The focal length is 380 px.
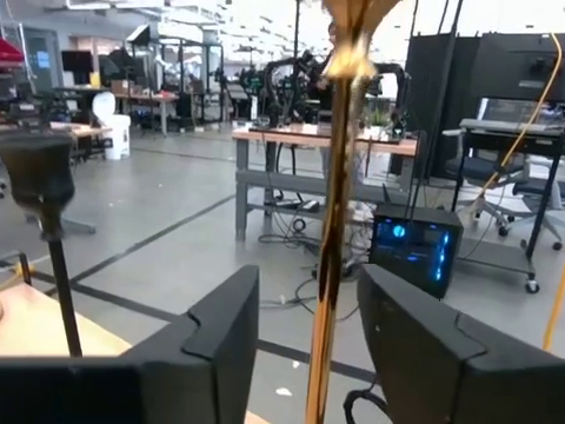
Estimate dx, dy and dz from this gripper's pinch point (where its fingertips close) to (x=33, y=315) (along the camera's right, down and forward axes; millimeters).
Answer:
(-217, 68, 202)

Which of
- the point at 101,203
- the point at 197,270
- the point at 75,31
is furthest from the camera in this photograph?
the point at 75,31

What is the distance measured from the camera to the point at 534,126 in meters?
2.145

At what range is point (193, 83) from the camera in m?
5.809

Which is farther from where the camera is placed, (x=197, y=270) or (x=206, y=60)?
(x=206, y=60)

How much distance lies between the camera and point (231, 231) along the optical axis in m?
3.058

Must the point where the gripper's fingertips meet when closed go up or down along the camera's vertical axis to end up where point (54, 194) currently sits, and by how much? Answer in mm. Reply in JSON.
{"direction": "up", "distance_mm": 26}

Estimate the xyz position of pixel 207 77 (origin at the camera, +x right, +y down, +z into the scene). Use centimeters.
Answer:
(-114.6, -205.8, 577.8)

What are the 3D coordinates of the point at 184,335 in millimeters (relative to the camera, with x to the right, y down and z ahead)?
(-17, 21, 65)

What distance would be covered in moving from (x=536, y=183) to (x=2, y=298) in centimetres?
360.0

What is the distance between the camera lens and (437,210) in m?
2.389

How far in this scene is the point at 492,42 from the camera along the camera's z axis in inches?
90.67

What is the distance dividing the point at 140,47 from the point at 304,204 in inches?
161.11

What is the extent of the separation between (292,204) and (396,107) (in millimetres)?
998

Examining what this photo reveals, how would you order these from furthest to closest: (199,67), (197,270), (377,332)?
(199,67) → (197,270) → (377,332)

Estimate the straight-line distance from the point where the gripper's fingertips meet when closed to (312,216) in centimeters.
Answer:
267.6

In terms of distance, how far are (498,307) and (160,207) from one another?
107.66 inches

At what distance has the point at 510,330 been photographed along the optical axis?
203.4cm

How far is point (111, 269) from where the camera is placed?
7.869 feet

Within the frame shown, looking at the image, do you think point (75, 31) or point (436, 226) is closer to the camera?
point (436, 226)

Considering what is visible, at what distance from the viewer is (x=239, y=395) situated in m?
0.078

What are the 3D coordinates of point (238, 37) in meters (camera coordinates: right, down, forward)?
(-0.648, -2.548, 5.524)

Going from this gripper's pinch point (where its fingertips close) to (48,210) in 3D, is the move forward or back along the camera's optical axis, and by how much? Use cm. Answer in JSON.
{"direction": "forward", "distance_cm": 5.0}

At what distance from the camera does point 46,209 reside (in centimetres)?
15.8

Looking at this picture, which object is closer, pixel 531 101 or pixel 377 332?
pixel 377 332

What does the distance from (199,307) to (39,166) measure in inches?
4.58

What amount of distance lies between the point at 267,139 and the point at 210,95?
3.908 meters
